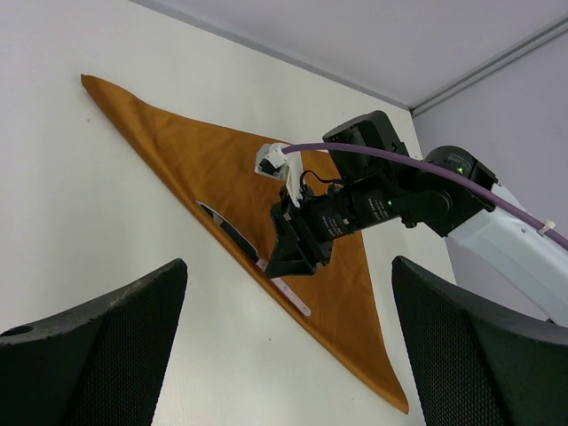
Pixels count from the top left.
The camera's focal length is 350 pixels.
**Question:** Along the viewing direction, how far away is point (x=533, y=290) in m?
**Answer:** 0.336

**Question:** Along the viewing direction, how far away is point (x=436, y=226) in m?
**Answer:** 0.347

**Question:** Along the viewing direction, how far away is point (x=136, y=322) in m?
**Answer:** 0.101

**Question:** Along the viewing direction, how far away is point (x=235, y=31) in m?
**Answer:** 0.608

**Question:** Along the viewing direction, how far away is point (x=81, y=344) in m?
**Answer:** 0.075

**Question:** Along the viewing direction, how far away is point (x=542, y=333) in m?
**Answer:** 0.070

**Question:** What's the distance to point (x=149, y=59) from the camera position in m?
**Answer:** 0.486

